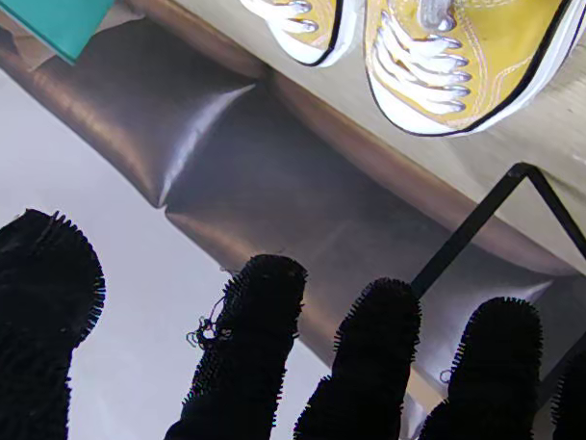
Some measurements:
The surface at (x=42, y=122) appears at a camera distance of 0.70 m.
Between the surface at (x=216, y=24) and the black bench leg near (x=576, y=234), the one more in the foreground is the black bench leg near (x=576, y=234).
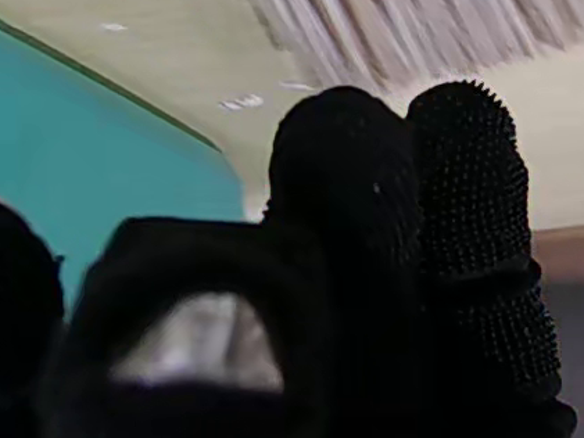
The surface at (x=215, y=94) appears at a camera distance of 0.25 m.
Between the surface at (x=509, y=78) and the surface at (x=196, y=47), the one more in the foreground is the surface at (x=196, y=47).
